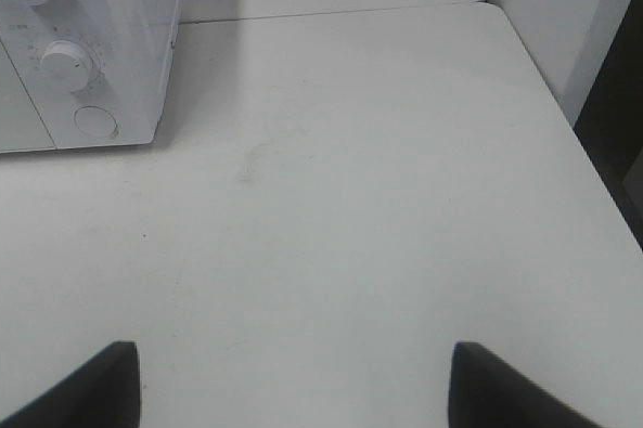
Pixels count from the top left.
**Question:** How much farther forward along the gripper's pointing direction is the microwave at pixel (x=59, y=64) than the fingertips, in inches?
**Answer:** 14.0 inches

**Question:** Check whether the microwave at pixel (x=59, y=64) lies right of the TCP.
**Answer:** No

